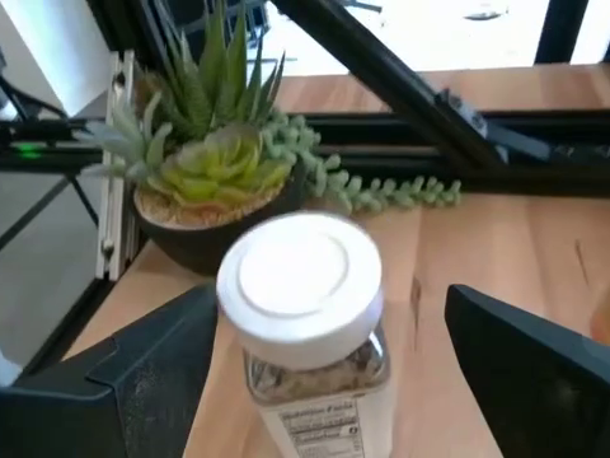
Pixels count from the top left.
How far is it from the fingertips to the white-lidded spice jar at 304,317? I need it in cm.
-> 1.2 cm.
